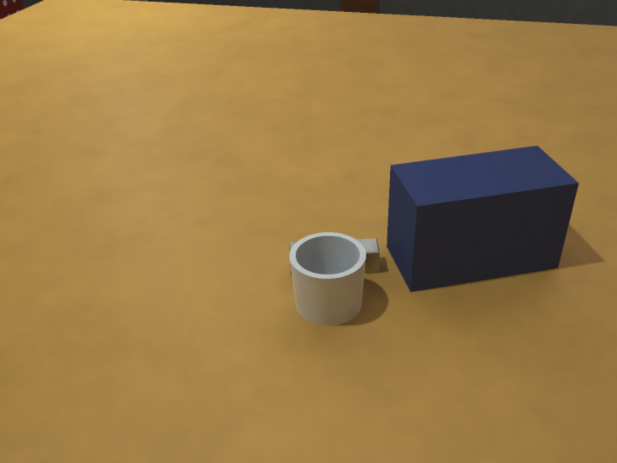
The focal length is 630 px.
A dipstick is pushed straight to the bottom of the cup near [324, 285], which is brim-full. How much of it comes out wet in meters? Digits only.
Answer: 0.04
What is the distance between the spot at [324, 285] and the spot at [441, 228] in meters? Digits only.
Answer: 0.09
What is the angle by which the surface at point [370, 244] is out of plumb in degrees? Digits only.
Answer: 90
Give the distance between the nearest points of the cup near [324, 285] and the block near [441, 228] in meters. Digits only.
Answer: 0.04
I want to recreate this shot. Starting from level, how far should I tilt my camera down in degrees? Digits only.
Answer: 35
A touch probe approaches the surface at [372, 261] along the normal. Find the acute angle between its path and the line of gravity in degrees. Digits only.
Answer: 90
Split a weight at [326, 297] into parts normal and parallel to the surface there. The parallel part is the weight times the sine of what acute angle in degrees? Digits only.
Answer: 87
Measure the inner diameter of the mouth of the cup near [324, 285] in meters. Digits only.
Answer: 0.04
